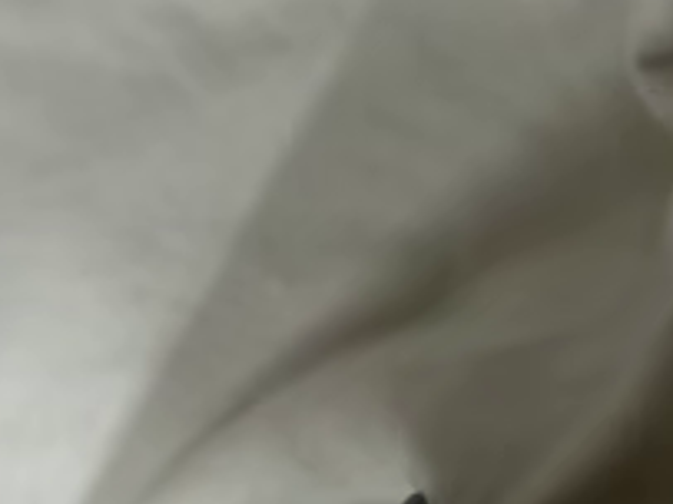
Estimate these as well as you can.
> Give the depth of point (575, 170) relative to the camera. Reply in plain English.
Point (575, 170) sits about 13.9 cm away.
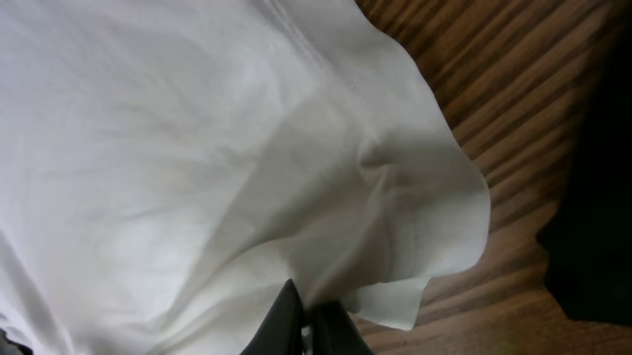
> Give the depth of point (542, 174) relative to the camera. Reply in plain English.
Point (542, 174) sits about 11.5 cm away.
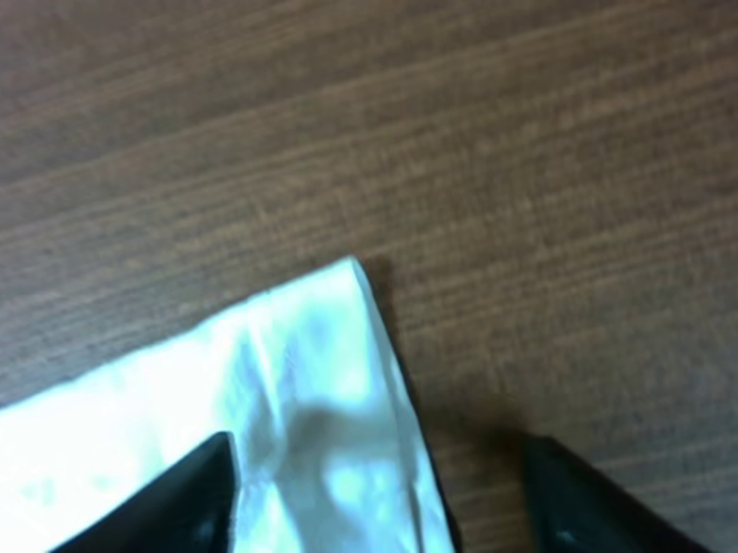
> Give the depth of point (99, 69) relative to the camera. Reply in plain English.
Point (99, 69) sits about 13.9 cm away.
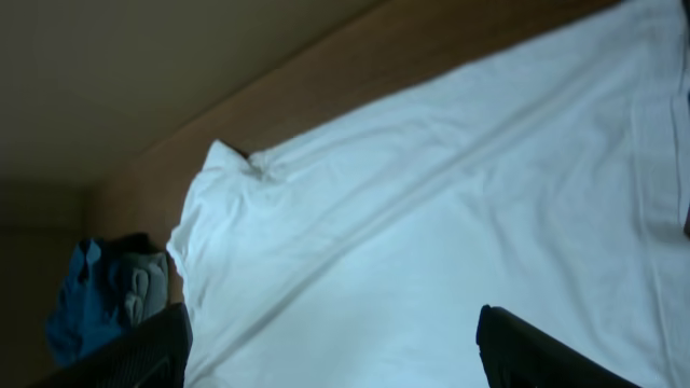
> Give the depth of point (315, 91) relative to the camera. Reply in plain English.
Point (315, 91) sits about 50.3 cm away.
